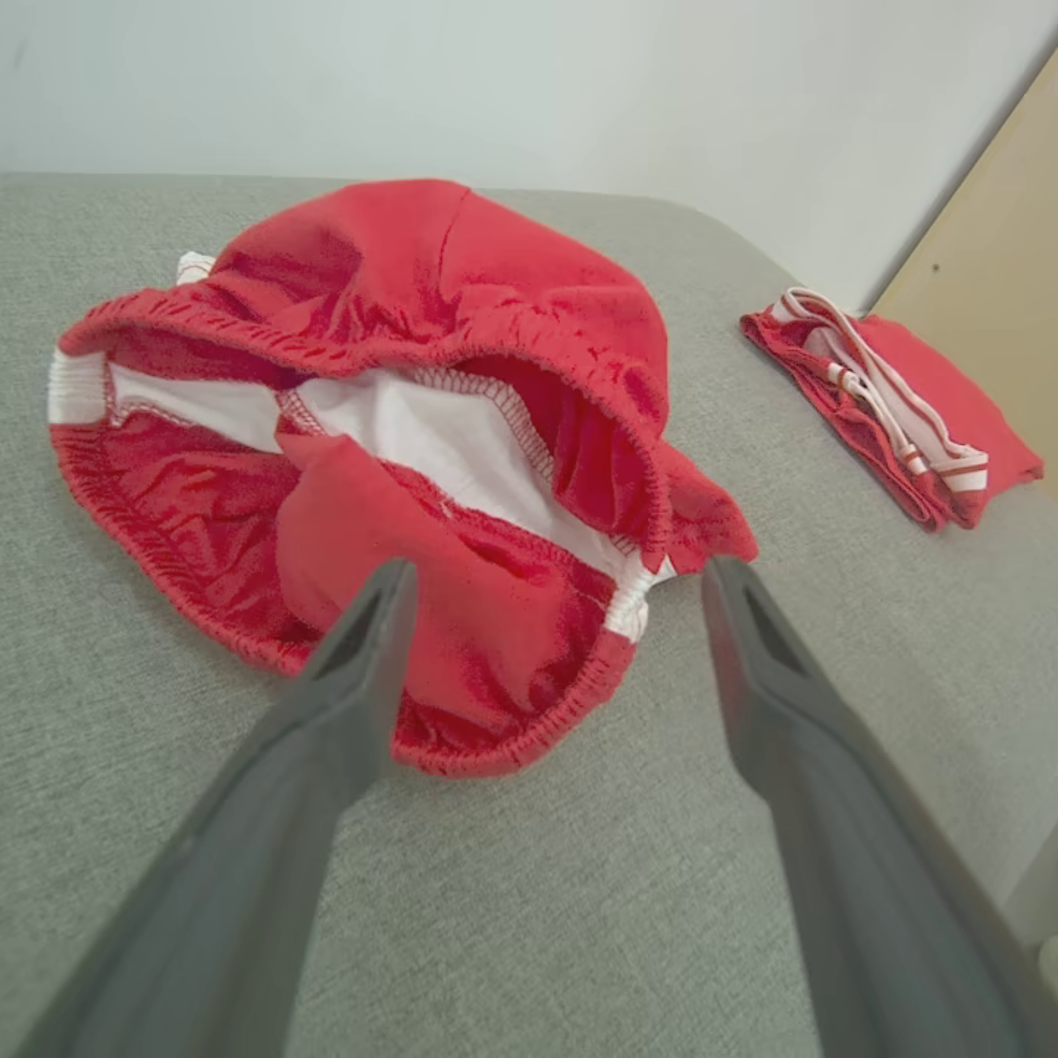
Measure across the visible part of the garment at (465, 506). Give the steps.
Real size: about 15.3 cm
Endpoints: (225, 248), (622, 675)
Size in the image = sqrt((622 - 225)^2 + (675 - 248)^2) = 583 px
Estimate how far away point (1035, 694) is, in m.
0.338
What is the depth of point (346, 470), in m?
0.155
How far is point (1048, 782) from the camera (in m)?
0.308
